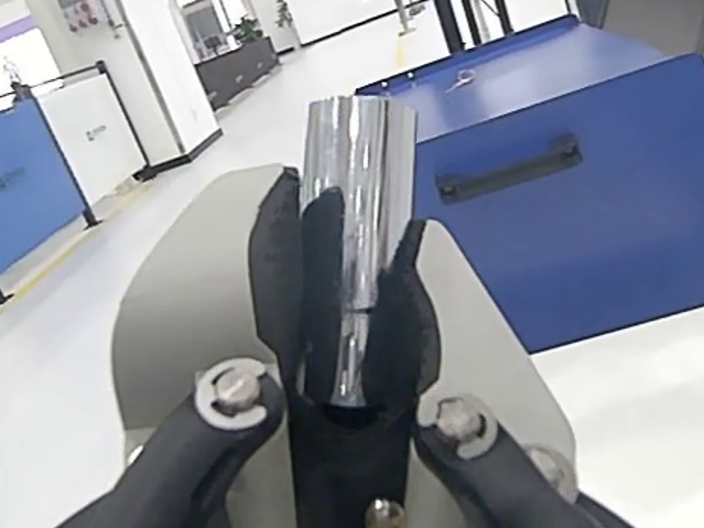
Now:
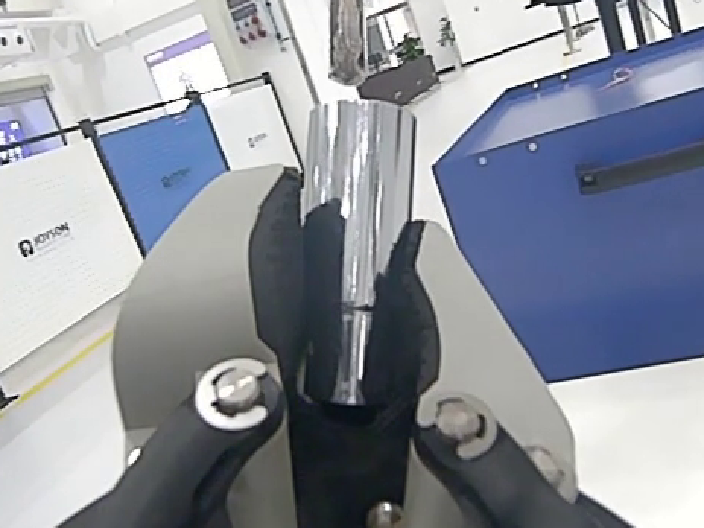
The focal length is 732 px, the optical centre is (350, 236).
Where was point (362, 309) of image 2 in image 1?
moved
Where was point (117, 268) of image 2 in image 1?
out of view
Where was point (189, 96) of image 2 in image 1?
[17, 89]
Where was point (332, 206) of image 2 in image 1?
moved
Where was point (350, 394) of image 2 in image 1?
moved
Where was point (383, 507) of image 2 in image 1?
moved
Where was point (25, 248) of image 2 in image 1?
out of view
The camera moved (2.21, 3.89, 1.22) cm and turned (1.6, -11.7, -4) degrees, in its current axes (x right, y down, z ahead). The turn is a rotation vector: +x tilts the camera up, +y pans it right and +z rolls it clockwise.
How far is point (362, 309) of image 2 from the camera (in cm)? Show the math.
In image 1: it moved, so can't triangulate
Depth ≈ 11.6 cm
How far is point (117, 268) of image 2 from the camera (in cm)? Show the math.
In image 1: out of view, so can't triangulate
Depth ≈ 452.1 cm
